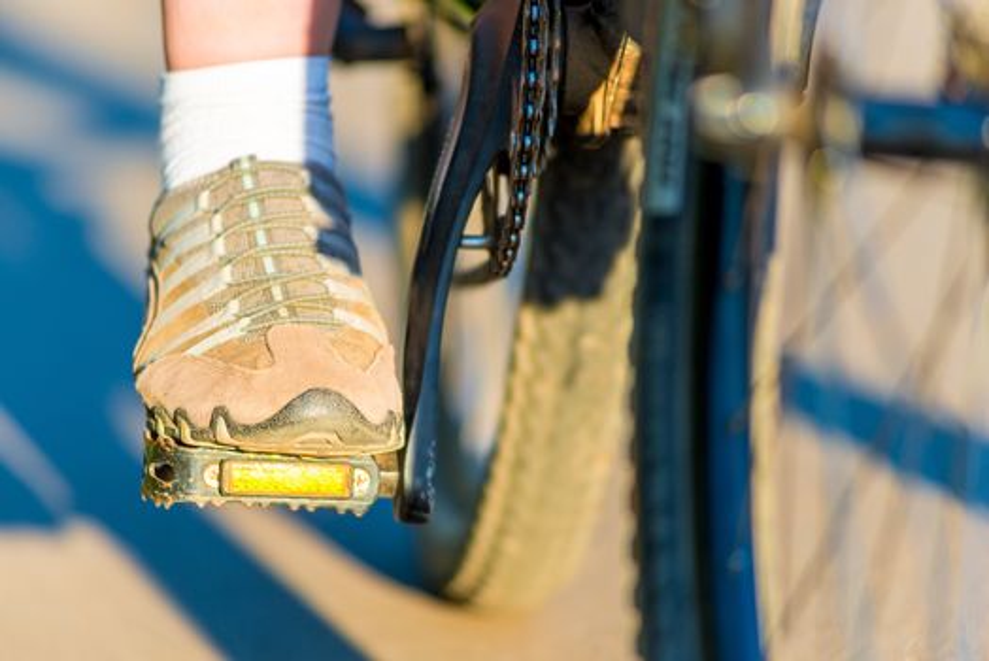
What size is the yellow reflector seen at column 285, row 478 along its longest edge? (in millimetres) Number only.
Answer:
49
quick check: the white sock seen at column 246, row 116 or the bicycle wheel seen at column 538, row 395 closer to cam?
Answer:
white sock
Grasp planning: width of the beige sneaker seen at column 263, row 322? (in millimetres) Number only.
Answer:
96
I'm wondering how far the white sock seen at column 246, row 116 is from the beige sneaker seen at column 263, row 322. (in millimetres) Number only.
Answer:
101
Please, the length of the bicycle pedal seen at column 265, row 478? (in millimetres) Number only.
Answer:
96
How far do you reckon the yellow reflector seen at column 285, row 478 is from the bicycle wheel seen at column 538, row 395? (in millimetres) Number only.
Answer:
327
